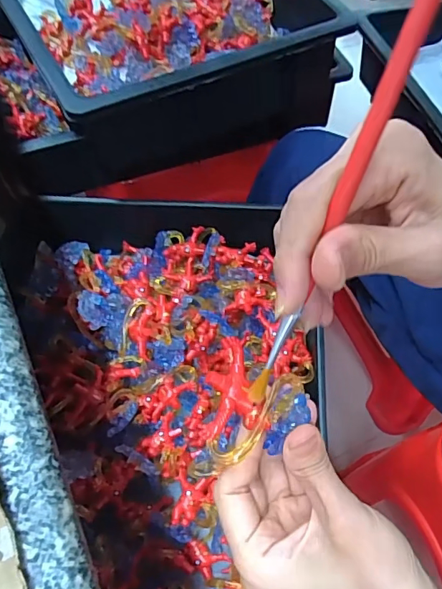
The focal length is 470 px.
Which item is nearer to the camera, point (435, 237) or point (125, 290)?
point (435, 237)

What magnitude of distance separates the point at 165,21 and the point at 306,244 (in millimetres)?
505

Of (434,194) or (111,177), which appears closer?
(434,194)

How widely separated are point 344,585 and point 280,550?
0.104ft

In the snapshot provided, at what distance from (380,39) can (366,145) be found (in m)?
0.614

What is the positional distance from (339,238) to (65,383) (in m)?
0.346

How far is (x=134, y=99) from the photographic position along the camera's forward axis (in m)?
0.474

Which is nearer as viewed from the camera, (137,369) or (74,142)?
(137,369)

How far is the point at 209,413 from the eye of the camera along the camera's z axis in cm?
43.5

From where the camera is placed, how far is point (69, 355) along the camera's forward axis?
45.3cm

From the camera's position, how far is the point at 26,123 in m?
0.624

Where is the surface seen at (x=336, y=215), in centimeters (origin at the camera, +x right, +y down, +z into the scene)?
(4.3, -2.8, 17.2)

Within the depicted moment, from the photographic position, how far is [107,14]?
2.082ft

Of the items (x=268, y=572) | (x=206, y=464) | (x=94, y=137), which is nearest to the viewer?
(x=268, y=572)

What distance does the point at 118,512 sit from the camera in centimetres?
38.4

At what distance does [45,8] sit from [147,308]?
526 millimetres

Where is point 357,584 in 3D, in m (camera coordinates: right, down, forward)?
(0.059, 0.127, 0.186)

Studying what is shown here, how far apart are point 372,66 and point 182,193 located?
1.081 ft

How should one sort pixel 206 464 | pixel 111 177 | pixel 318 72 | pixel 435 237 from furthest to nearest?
pixel 111 177 → pixel 318 72 → pixel 206 464 → pixel 435 237

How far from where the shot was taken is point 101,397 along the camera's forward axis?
412mm

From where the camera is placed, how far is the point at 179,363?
0.461 m

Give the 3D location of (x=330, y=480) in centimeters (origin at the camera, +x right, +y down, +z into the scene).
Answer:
(5.1, 8.7, 20.5)

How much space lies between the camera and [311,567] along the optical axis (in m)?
0.196
